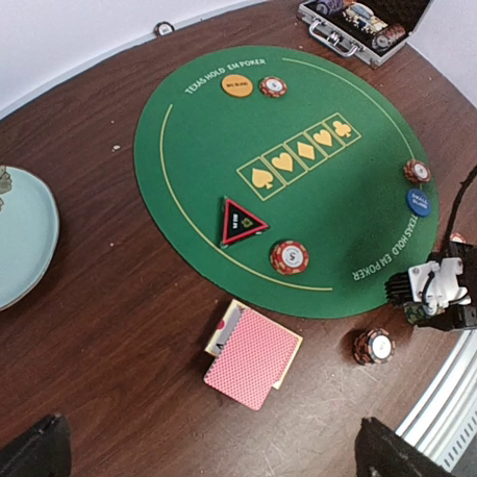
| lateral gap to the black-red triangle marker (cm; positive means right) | 3.9 |
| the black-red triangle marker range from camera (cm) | 42.0 |
